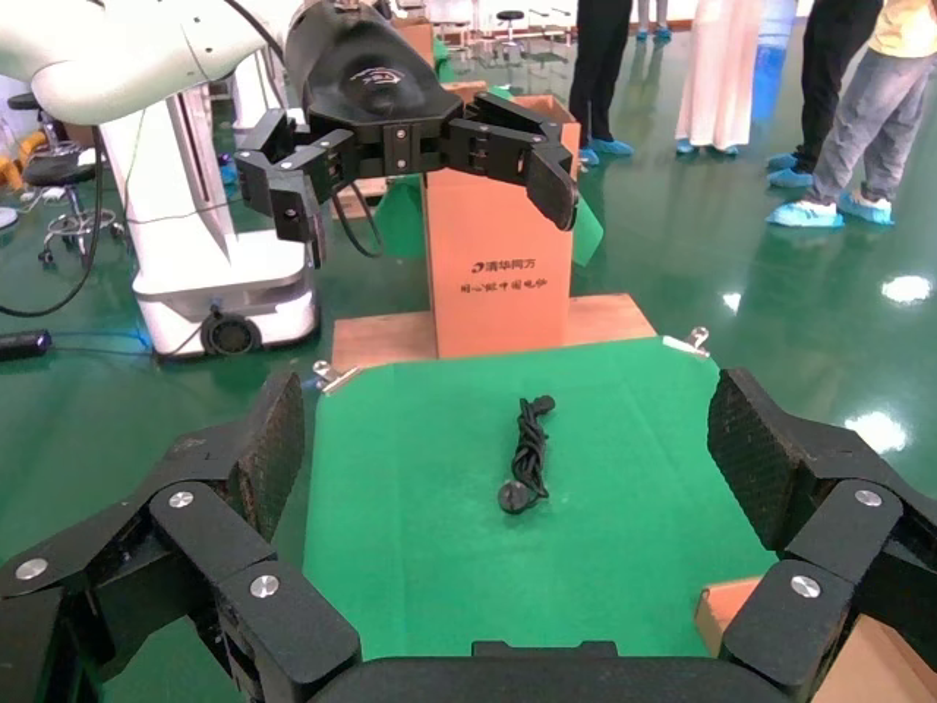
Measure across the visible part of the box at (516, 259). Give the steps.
True span ~ 36.2 cm
Edges: (429, 264), (571, 256)
Span in pixels = sqrt((571 - 429)**2 + (264 - 256)**2) = 142 px
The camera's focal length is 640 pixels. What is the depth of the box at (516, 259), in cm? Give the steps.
Depth = focal length * true span / span in pixels = 640 * 36.2 / 142 = 163.2 cm
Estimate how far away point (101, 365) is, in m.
2.008
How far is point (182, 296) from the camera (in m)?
1.889
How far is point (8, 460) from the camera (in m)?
1.662
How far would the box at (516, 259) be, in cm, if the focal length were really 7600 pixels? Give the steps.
Depth = focal length * true span / span in pixels = 7600 * 36.2 / 142 = 1937.5 cm
